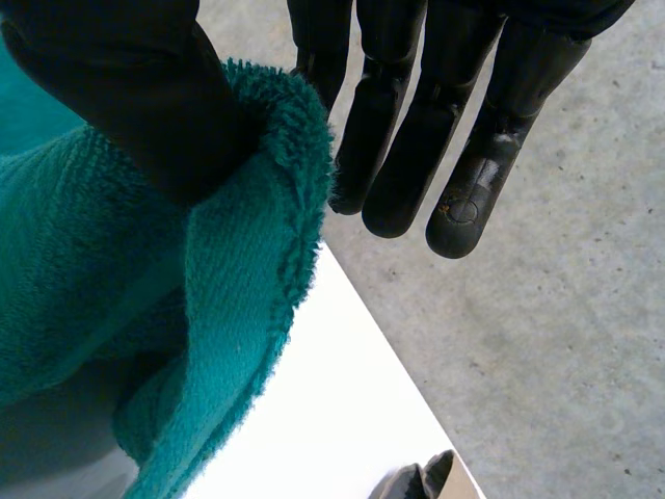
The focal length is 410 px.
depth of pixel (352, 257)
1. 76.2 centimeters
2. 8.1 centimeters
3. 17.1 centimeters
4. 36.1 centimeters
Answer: 1
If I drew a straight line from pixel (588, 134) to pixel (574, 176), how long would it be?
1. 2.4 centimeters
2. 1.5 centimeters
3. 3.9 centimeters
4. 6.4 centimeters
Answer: 4
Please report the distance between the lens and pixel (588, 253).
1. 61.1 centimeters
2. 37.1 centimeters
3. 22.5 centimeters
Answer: 1
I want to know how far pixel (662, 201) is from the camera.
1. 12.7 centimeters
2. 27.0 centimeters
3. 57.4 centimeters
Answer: 3
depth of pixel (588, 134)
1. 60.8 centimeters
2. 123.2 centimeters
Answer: 1
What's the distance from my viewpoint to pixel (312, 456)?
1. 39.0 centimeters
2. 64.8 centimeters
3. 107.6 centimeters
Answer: 1
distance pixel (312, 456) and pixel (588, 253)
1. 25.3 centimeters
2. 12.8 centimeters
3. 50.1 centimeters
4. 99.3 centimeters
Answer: 3
